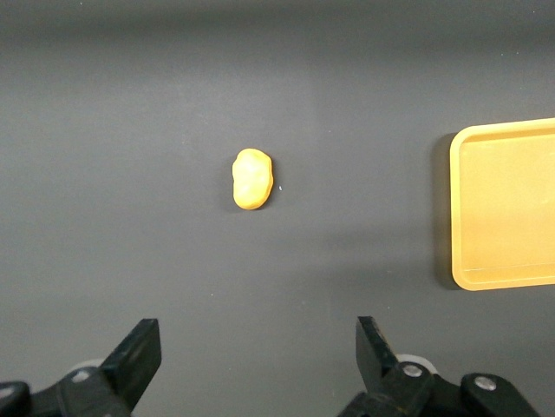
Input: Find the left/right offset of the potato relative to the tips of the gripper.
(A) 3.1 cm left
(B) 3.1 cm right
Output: A
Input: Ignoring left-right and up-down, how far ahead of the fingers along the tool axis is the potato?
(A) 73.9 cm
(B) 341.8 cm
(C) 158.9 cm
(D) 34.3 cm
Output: D
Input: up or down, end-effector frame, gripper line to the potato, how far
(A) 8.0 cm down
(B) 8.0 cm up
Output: B
